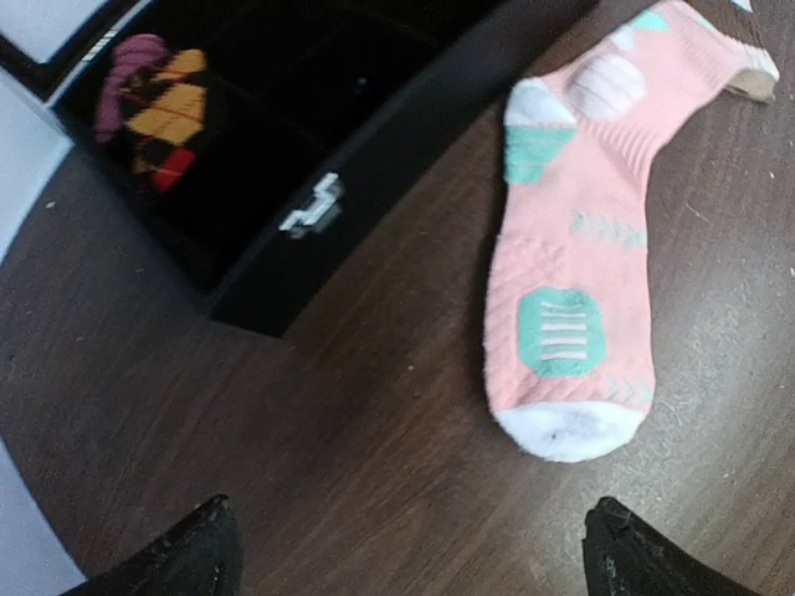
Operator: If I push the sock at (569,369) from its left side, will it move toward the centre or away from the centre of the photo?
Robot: away from the centre
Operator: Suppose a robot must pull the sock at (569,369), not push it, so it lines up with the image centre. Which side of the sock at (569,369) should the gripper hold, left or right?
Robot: left
